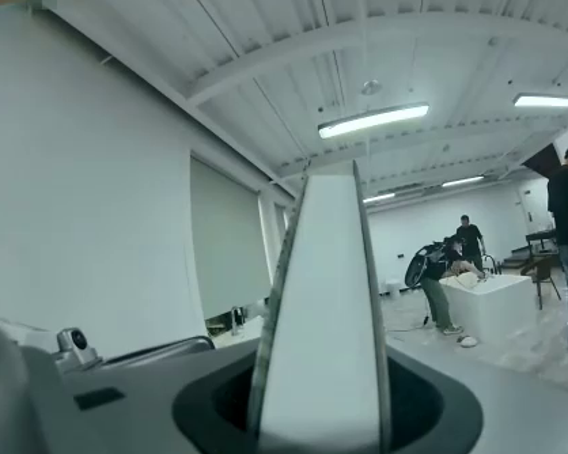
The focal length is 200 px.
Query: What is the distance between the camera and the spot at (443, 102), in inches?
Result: 74 inches
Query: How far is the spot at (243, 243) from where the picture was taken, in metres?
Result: 2.73 metres
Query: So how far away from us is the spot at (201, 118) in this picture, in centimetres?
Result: 183 centimetres
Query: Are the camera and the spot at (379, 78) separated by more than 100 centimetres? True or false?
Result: true
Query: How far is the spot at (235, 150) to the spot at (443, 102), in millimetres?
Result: 2673 millimetres
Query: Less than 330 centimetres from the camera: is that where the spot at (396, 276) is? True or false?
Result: false
